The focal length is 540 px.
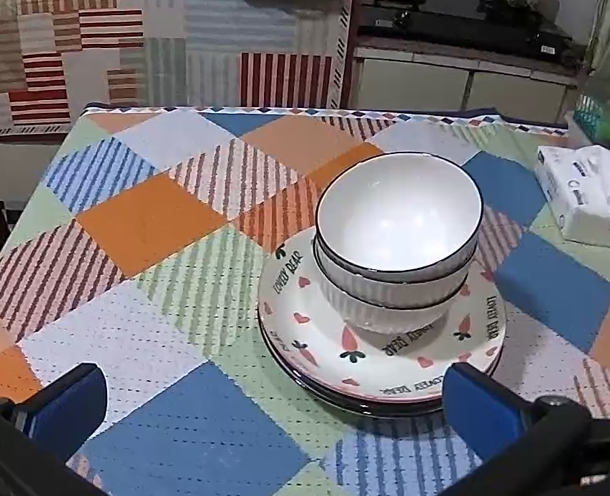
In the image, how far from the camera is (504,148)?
2.328ft

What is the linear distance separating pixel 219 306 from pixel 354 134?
0.346 metres

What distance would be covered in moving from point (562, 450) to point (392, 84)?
1.465 metres

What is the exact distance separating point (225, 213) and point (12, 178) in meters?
1.324

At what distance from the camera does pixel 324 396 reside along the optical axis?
1.150 ft

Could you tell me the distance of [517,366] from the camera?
1.387 ft

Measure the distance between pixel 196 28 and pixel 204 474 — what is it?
122.0 centimetres

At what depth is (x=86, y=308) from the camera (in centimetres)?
43.5

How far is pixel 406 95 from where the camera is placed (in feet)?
4.805

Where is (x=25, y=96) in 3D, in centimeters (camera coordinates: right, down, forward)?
(-79.9, -43.8, 135.7)

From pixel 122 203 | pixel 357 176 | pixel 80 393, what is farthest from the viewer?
pixel 122 203

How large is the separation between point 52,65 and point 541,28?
1.455 meters

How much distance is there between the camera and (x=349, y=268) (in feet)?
1.171

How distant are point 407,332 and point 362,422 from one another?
2.90 inches

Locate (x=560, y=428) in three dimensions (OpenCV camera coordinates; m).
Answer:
(0.046, 0.032, 0.085)

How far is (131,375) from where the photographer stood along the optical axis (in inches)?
15.31

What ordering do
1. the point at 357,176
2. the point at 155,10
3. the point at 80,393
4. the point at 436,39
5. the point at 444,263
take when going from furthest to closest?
1. the point at 436,39
2. the point at 155,10
3. the point at 357,176
4. the point at 444,263
5. the point at 80,393

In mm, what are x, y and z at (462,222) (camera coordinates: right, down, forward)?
(110, -18, 364)

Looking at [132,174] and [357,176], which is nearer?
[357,176]

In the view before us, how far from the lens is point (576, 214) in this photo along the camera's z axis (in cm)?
53.2

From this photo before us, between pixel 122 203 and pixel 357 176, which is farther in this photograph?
pixel 122 203

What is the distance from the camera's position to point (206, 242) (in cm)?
51.3

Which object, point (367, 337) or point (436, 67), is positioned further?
point (436, 67)
